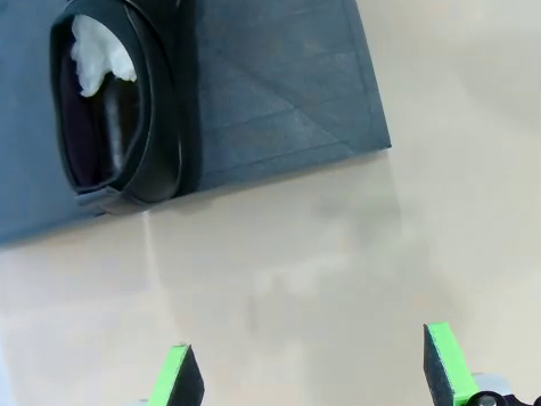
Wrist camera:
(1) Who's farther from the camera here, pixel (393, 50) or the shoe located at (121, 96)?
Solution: Pixel (393, 50).
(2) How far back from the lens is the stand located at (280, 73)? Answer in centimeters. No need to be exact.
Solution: ~28 cm.
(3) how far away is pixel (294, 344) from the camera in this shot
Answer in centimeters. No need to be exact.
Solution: ~34 cm.
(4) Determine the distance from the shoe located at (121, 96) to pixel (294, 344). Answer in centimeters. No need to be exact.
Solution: ~24 cm.
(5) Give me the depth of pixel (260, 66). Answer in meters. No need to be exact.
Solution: ~0.29 m.
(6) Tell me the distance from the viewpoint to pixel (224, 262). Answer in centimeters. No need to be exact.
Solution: ~36 cm.
